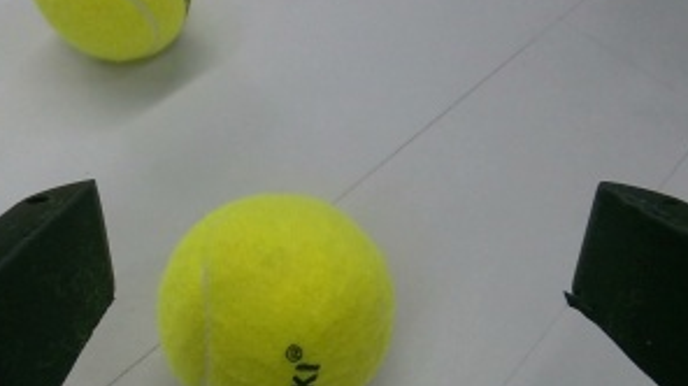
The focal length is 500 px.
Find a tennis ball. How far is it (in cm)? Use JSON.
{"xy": [275, 296], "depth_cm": 11.4}
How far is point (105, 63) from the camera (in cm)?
22.1
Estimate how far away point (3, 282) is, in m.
0.066
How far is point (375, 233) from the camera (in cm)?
19.1
